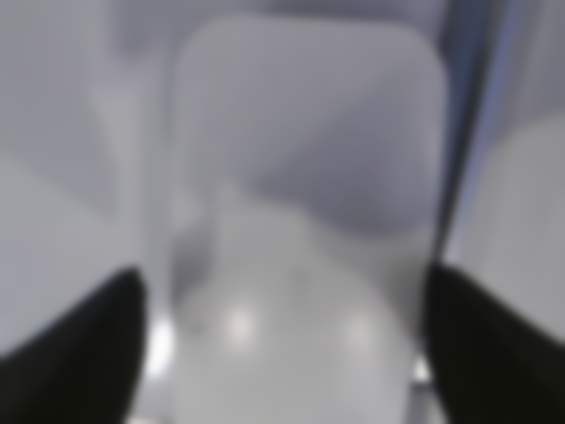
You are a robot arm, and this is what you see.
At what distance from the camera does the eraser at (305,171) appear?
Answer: Around 0.116 meters
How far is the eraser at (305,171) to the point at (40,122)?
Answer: Around 0.085 meters
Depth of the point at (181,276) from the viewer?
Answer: Around 0.123 meters
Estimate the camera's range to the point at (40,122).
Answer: Around 0.148 meters
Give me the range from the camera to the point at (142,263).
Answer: Around 0.162 meters
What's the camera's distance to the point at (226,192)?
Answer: Around 0.118 meters
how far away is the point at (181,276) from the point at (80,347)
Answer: Around 0.039 meters
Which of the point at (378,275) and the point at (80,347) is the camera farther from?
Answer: The point at (378,275)
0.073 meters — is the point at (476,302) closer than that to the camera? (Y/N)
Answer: N
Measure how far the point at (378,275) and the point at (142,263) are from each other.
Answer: Around 0.079 meters
